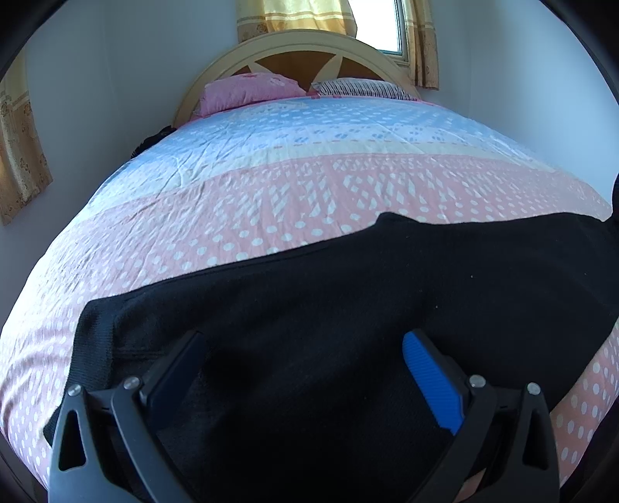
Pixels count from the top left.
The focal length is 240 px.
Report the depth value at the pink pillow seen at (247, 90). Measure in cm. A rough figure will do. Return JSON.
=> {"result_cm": 100}
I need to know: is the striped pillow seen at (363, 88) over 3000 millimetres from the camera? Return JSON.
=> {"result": false}
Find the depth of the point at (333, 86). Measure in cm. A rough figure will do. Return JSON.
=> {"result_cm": 114}
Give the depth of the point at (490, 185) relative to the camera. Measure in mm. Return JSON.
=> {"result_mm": 238}
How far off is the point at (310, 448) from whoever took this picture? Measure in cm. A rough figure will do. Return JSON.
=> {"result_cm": 7}
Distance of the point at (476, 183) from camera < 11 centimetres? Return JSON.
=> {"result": false}
